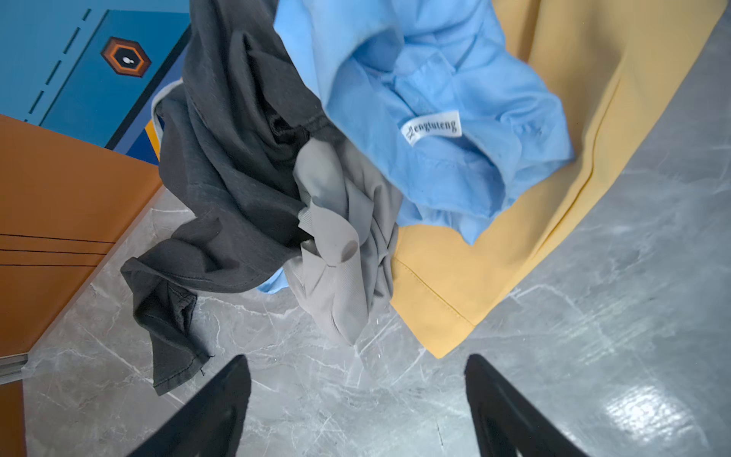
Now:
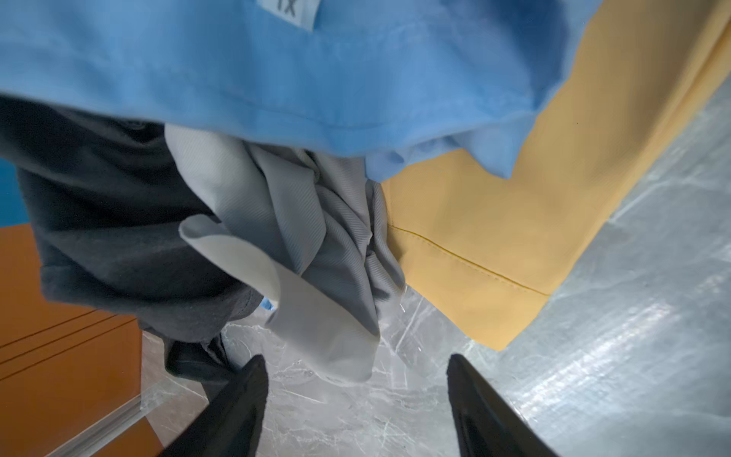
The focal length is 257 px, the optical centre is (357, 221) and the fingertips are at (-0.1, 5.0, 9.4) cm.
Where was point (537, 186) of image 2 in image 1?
[482, 259]
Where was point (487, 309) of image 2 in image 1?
[438, 326]
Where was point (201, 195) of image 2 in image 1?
[308, 187]
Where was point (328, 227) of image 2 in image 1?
[368, 237]
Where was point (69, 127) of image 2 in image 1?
[247, 118]
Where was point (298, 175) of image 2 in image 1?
[366, 202]
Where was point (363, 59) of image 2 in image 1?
[428, 166]
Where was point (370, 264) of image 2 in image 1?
[379, 271]
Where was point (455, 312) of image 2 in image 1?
[417, 326]
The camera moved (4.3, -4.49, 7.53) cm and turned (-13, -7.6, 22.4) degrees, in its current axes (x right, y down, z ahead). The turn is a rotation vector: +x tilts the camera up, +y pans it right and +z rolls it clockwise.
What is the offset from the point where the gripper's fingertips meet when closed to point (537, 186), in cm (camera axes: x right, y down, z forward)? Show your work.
Same point in image 1: (482, 259)
Lens distortion: small, but non-square pixels can throw off triangulation
Depth by eye ≈ 10.6 cm
Right of the camera ≈ 7.5 cm
Down from the camera ≈ -1.3 cm
From the fingertips = (right, down, depth) - fingertips = (7.5, -1.3, 10.6) - (-0.1, 5.0, 9.4) = (7.6, -6.3, 1.2) cm
Would the fingertips close on that exact spot? no
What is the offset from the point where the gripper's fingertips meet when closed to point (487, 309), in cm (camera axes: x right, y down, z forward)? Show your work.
Same point in image 1: (438, 326)
Lens distortion: small
Without the rotation = (438, 326) rotated by (13, 7.6, -22.4) degrees = (495, 223)
Shift in y = 223 - 309 = -86 px
Pixels from centre = 223 - 221 = 2 px
Depth = (focal length × move down - pixels from centre × move ahead) / shift = (257 × (-4.49) - 2 × 7.53) / (-86) = (-1153.93 - 15.06) / (-86) = -1168.99 / (-86) = 13.6 cm
Right of the camera ≈ 6.9 cm
Down from the camera ≈ 4.4 cm
From the fingertips = (right, down, depth) - fingertips = (6.9, 4.4, 13.6) - (-0.1, 5.0, 9.4) = (7.0, -0.6, 4.2) cm
Would the fingertips close on that exact spot? no
